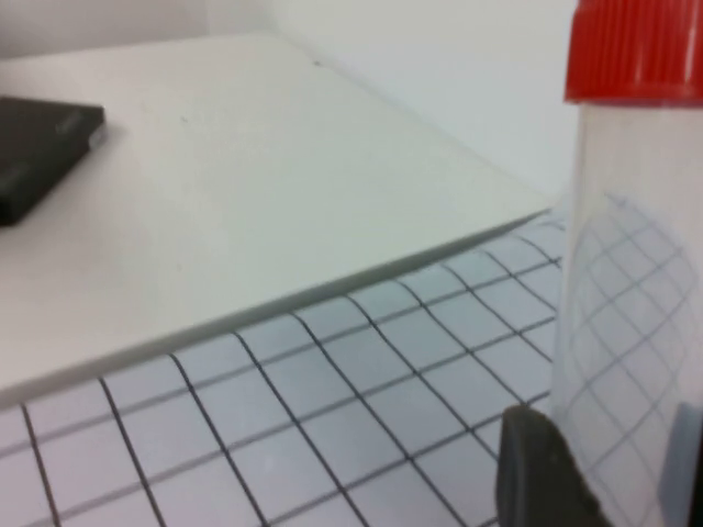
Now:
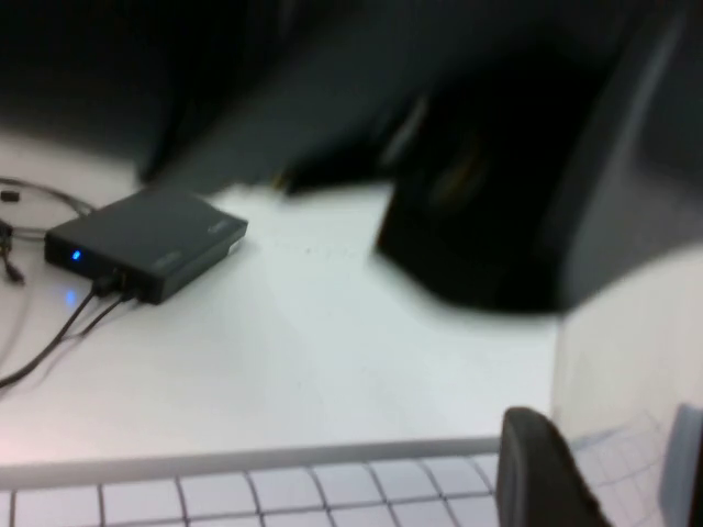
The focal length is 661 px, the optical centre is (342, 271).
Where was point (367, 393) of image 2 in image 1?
[249, 259]
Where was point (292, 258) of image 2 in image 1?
[165, 133]
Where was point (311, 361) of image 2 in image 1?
[188, 241]
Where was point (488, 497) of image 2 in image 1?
[370, 332]
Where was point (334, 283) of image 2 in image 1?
[213, 149]
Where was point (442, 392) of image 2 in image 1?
[331, 236]
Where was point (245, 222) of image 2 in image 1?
[99, 108]
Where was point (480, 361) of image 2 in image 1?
[374, 192]
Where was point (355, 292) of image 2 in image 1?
[237, 153]
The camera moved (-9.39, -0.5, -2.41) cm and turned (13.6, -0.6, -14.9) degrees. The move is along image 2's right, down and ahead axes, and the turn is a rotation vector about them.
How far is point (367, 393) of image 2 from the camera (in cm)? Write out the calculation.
Same point in image 1: (249, 259)
Lens distortion: small
Without the rotation = (249, 259) rotated by (-13.6, 0.6, 14.9) degrees = (240, 393)
Disparity in x = 240 - 367 = -127 px
Pixels from centre = 240 - 342 = -102 px
Depth = (focal length × move right - pixels from centre × move ahead) / disparity = (661 × (-9.39) - (-102) × (-2.41)) / (-127) = (-6206.79 - 245.82) / (-127) = -6452.61 / (-127) = 50.8 cm
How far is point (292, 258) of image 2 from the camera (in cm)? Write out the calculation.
Same point in image 1: (165, 133)
Lens distortion: small
Without the rotation = (165, 133) rotated by (-13.6, 0.6, 14.9) degrees = (197, 252)
Disparity in x = 197 - 292 = -95 px
Pixels from centre = 197 - 342 = -145 px
Depth = (focal length × move right - pixels from centre × move ahead) / disparity = (661 × (-9.39) - (-145) × (-2.41)) / (-95) = (-6206.79 - 349.45) / (-95) = -6556.24 / (-95) = 69.0 cm
